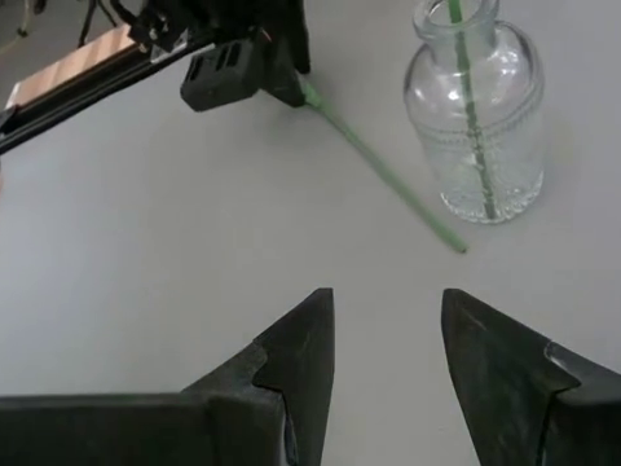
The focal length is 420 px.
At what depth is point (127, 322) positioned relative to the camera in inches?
13.50

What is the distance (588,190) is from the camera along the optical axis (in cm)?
22.1

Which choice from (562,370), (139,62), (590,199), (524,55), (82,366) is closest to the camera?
(562,370)

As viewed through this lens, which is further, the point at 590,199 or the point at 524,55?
the point at 590,199

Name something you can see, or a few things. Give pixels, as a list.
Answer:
- clear glass vase (475, 117)

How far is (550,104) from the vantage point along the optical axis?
25.5 centimetres

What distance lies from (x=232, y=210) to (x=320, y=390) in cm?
27.4

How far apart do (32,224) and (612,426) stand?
0.548 m

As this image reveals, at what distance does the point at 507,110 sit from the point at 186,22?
0.253 metres

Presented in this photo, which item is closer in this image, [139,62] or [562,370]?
[562,370]

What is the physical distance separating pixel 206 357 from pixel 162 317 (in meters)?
0.059

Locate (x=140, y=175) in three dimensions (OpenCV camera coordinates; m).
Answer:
(-0.166, -0.057, 0.428)

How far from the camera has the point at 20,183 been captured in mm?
538

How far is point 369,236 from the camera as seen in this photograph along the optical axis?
0.900 feet

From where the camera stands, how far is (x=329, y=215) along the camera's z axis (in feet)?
0.977

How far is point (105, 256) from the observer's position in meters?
0.394

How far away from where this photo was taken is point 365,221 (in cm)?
28.1

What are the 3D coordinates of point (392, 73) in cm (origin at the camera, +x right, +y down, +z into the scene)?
(6.6, -12.8, 33.3)
